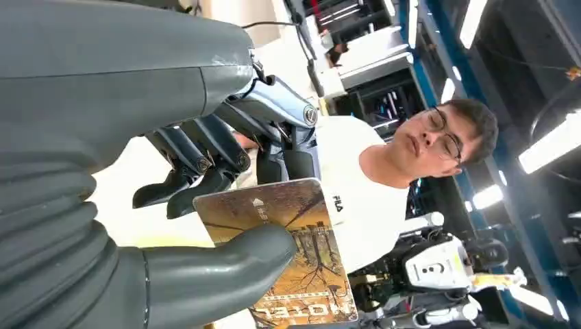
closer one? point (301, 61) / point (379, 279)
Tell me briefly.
Point (301, 61) is closest.
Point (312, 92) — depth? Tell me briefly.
Estimated at 65 centimeters.
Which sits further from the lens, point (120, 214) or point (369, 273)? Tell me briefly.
My answer is point (369, 273).
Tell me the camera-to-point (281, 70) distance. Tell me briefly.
Its depth is about 59 centimeters.
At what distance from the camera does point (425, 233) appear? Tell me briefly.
About 195 centimeters.
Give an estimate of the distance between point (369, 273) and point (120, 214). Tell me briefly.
My estimate is 201 centimeters.
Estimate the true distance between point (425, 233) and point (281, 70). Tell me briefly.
Close to 175 centimeters.
